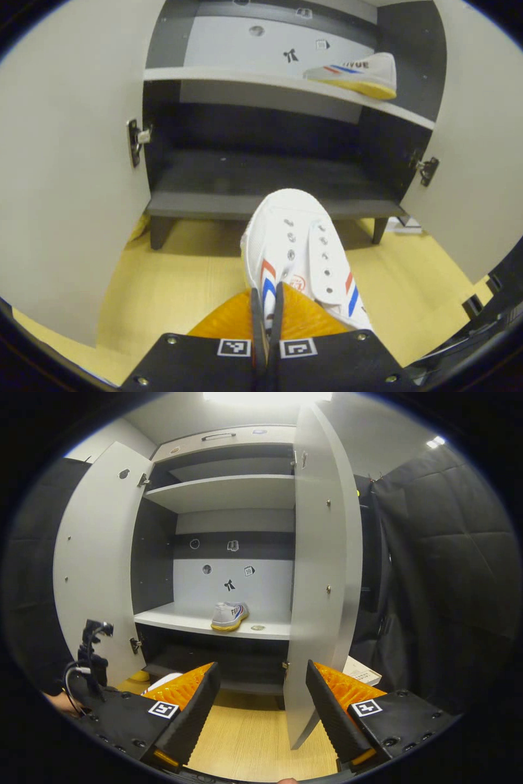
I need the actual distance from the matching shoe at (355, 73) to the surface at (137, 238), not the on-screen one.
53.8 centimetres
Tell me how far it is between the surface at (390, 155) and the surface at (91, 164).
59.7 centimetres
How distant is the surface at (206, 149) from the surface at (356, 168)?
45.0 centimetres
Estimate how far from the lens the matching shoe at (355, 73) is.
24.0 centimetres
